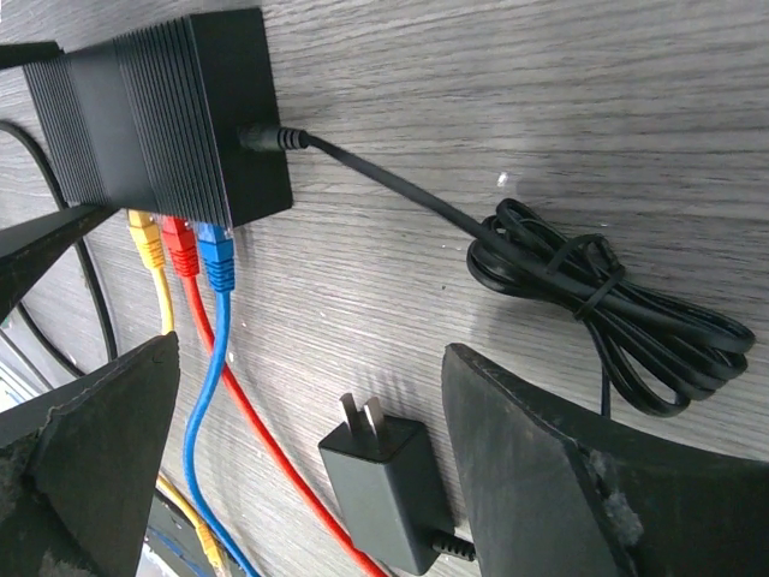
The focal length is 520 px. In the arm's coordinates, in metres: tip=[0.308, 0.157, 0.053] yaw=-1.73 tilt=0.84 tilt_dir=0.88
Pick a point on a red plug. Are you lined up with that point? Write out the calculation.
Red plug: pixel (183, 239)
Where the gripper would land if it went straight down: (390, 299)
Offset right in the picture ≈ -0.100 m
Offset up in the picture ≈ -0.003 m
Picture right, in the arm's axes = (cos(yaw), sin(yaw)) = (cos(-1.73), sin(-1.73)) = (-0.159, -0.987)
Picture up, in the arm's axes = (-sin(yaw), cos(yaw)) = (0.987, -0.159)
Move = offset right × picture right + offset up × picture up = -0.100 × (-0.159, -0.987) + (-0.003) × (0.987, -0.159) = (0.013, 0.099) m
Target = tip + move = (0.308, 0.157) + (0.013, 0.099) = (0.321, 0.256) m
Distance to move = √(0.013² + 0.099²) = 0.100 m
Lined up (within 0.02 m)? 0.100 ≥ 0.02, so no
